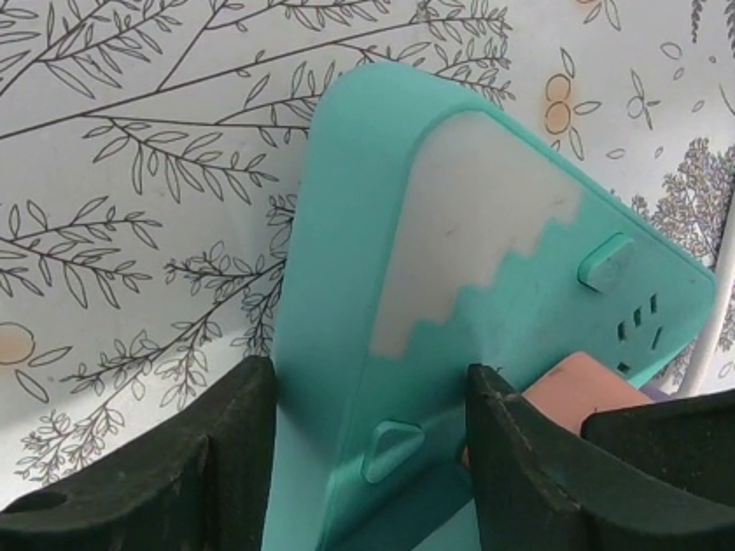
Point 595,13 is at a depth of 19.2 cm.
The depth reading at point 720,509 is 7.2 cm.
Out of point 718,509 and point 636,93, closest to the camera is point 718,509.
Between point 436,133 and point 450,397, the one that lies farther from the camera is point 450,397.
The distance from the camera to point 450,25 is 17.1 cm.
